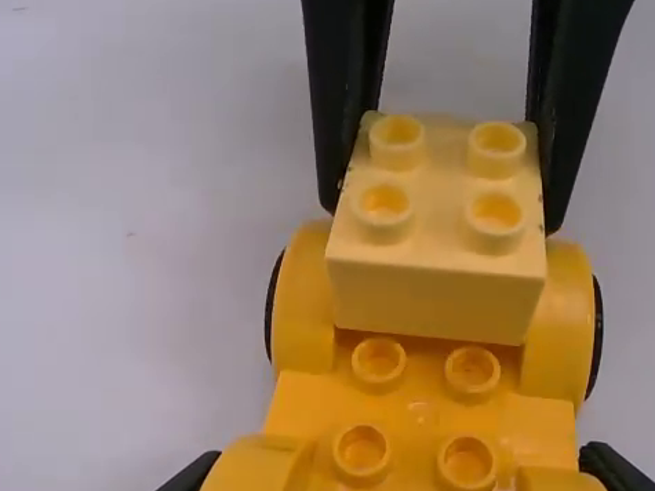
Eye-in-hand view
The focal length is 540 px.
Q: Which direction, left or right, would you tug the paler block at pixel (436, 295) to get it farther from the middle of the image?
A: Right.
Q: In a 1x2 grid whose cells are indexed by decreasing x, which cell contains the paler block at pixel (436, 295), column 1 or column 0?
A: Column 0.
